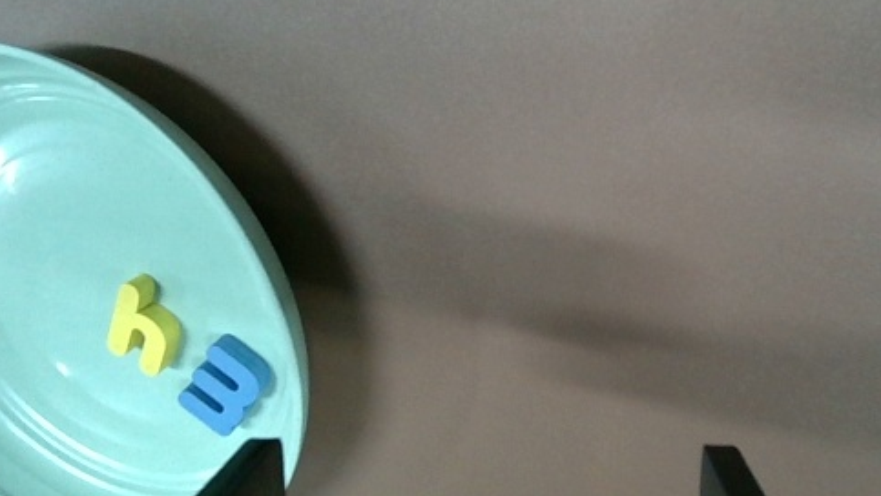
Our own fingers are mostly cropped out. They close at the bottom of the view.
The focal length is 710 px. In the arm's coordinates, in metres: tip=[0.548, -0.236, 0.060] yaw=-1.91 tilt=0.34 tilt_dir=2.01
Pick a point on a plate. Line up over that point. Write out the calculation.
Plate: pixel (81, 194)
Going straight down, the gripper lands at: (555, 342)
Gap right in the picture ≈ -0.172 m
Gap up in the picture ≈ 0.041 m
Picture right, in the arm's axes = (cos(yaw), sin(yaw)) = (cos(-1.91), sin(-1.91)) = (-0.333, -0.943)
Picture up, in the arm's axes = (-sin(yaw), cos(yaw)) = (0.943, -0.333)
Move = gap right × picture right + gap up × picture up = -0.172 × (-0.333, -0.943) + 0.041 × (0.943, -0.333) = (0.096, 0.149) m
Goal = tip + move = (0.548, -0.236) + (0.096, 0.149) = (0.644, -0.087) m
Length of the move = √(0.096² + 0.149²) = 0.177 m
Lined up before moving (within 0.02 m)? 0.177 ≥ 0.02, so no
